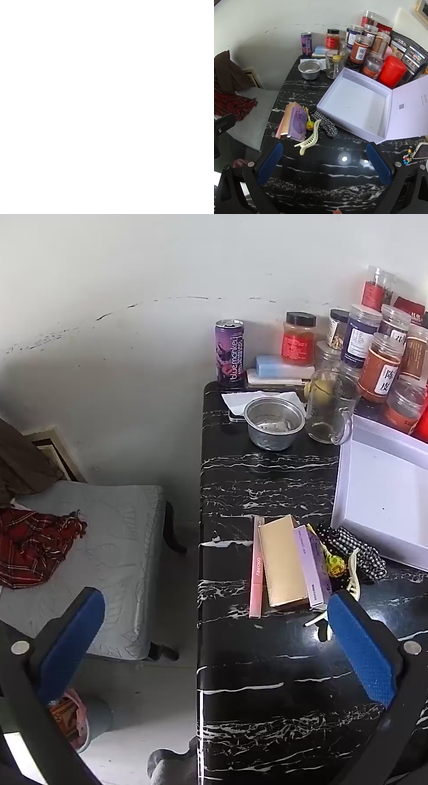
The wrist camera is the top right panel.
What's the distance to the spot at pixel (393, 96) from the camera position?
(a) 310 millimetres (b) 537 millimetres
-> (a) 310 millimetres
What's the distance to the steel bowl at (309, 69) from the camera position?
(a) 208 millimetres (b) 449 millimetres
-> (b) 449 millimetres
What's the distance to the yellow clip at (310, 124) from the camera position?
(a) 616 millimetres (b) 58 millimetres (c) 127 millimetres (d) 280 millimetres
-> (d) 280 millimetres
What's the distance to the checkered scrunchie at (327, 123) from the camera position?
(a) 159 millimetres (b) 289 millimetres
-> (b) 289 millimetres
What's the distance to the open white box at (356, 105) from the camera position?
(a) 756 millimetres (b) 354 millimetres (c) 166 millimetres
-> (b) 354 millimetres
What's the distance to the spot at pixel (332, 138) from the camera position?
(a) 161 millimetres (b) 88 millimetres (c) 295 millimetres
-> (c) 295 millimetres
